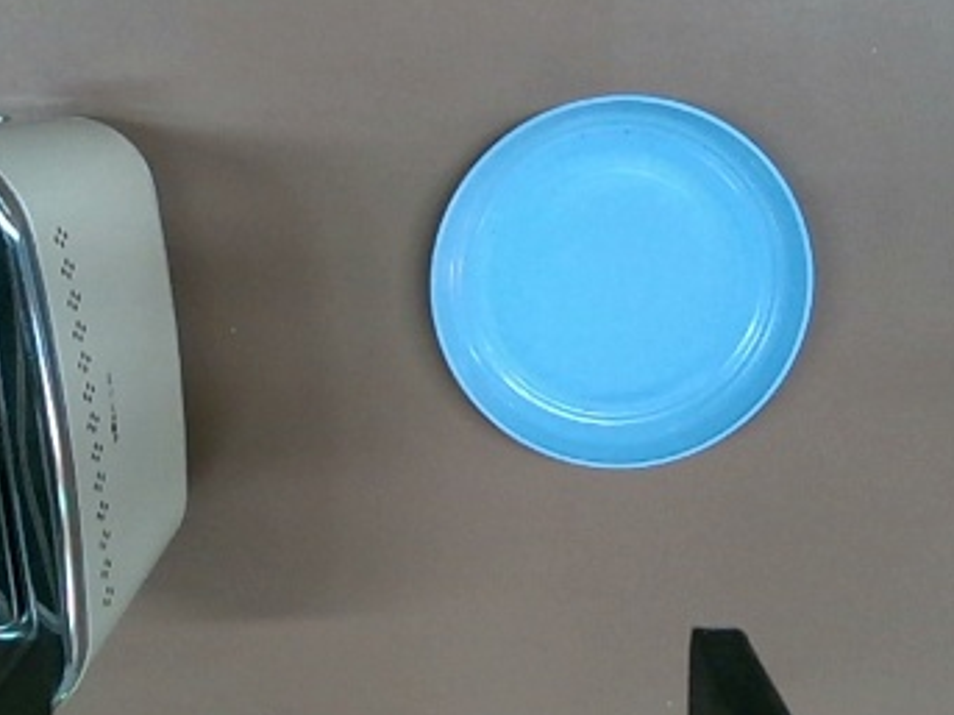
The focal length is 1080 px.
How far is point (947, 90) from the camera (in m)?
0.565
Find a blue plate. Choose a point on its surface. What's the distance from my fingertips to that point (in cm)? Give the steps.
Where the fingertips would meet: at (377, 653), depth ≈ 16.4 cm
Blue plate: at (624, 254), depth ≈ 57.5 cm
Ahead = object depth - fingertip depth = 57.5 - 16.4 = 41.1 cm
Right of the fingertips ≈ 10.6 cm
Down from the fingertips ≈ -5.8 cm
Straight-line distance = √(ahead² + right² + down²) = √(41.1² + 10.6² + (-5.8)²) = 42.8 cm
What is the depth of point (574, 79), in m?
0.568
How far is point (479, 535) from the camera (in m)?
0.613
